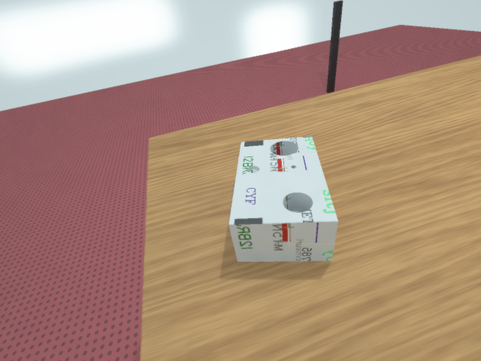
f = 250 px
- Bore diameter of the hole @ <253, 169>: 14 mm
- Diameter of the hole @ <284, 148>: 35 mm
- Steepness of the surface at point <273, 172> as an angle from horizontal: 0 deg
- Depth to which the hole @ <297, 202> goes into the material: 19 mm
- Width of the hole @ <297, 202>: 27 mm
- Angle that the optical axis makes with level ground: 38 deg
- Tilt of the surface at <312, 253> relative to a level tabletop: 90 deg
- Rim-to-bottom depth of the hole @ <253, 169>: 4 mm
